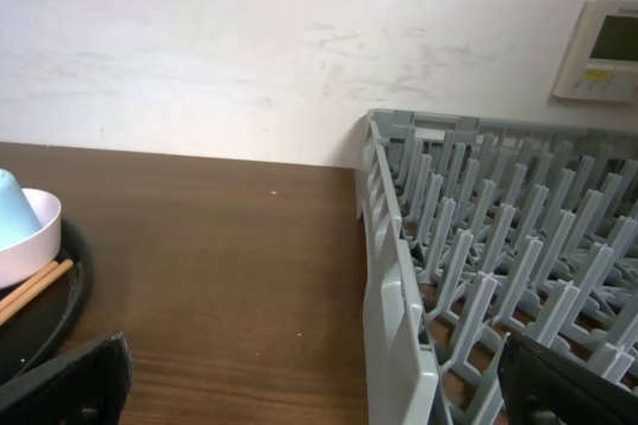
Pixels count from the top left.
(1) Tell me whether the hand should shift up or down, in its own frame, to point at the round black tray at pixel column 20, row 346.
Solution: Down
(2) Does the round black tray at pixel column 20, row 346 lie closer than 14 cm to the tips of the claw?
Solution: No
